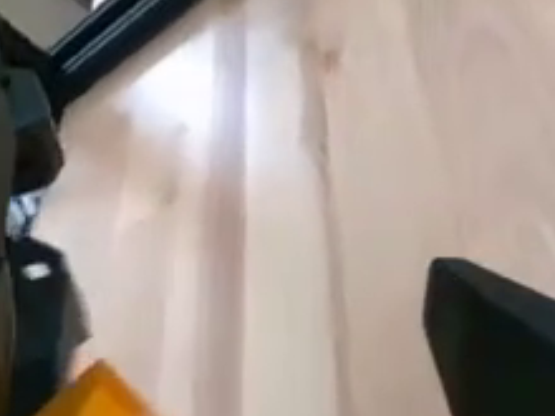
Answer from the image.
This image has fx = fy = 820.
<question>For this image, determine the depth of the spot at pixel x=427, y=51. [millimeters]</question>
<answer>Close to 368 mm.</answer>
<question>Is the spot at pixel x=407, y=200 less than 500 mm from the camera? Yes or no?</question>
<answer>yes</answer>
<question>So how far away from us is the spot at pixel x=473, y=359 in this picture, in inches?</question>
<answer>Its depth is about 3.9 in.</answer>
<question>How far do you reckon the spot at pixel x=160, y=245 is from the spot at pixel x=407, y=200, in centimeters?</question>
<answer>Best guess: 16.5 cm.</answer>
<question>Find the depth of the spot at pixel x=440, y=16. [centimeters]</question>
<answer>Somewhere near 37.6 cm.</answer>
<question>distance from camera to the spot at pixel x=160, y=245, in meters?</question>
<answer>0.443 m, roughly.</answer>
